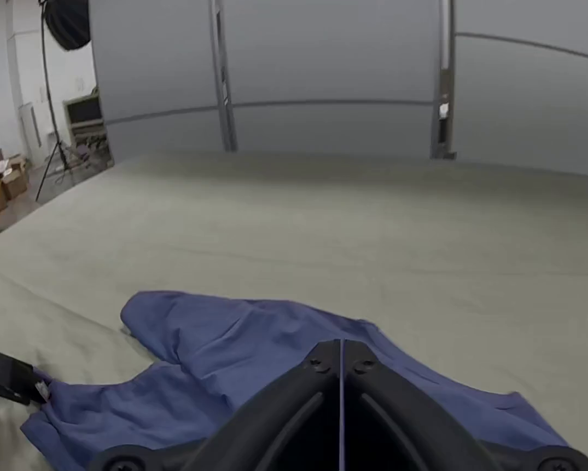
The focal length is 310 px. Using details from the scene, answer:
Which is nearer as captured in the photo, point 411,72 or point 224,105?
point 411,72

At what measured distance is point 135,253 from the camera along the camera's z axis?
593mm

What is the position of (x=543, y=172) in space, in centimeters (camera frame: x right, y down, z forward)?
(80.6, -19.7, 77.6)

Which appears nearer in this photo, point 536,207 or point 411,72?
point 536,207

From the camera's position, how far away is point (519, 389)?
257mm

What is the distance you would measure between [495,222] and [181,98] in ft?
4.803

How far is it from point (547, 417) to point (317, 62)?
4.538 feet

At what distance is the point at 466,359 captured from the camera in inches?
12.22

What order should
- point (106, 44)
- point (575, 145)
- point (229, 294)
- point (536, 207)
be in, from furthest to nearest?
point (106, 44), point (575, 145), point (536, 207), point (229, 294)

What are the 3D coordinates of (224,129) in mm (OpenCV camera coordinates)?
(-351, -510, 1454)

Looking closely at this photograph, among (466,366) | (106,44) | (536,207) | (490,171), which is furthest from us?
(106,44)

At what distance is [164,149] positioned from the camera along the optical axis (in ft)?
5.175

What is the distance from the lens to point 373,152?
4.476 feet

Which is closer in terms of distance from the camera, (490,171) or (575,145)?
(490,171)

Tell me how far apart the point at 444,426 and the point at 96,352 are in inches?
18.12

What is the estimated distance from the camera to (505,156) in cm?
120.1

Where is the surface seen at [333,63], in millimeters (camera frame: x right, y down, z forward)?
(154, -735, 1195)

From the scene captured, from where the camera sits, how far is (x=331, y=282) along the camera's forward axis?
0.465 meters

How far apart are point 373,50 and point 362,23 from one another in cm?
12.8

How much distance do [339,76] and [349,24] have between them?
9.37 inches

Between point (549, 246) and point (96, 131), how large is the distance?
4349 mm

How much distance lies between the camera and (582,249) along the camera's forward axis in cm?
42.6

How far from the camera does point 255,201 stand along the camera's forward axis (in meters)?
0.757
